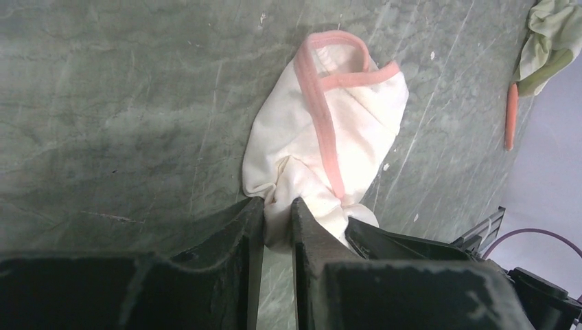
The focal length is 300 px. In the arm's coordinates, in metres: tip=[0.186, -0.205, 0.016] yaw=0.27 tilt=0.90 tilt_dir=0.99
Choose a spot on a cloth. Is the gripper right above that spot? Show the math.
Cloth: pixel (326, 125)
Going straight down, the gripper lands at: (278, 201)
Offset right in the image ≈ 0.027 m
Offset up in the image ≈ 0.035 m
Image right, in the arm's axes = (cos(yaw), sin(yaw)) = (cos(0.27), sin(0.27)) = (0.964, 0.267)
Image up, in the arm's axes = (-sin(yaw), cos(yaw)) = (-0.267, 0.964)
Move = offset right · image right + offset up · image up = 0.027 · (0.964, 0.267) + 0.035 · (-0.267, 0.964) = (0.017, 0.041) m
Goal = tip + move = (0.186, -0.205) + (0.017, 0.041) = (0.203, -0.164) m
Distance to move = √(0.017² + 0.041²) = 0.044 m
Lined up (within 0.02 m)? 0.044 ≥ 0.02, so no
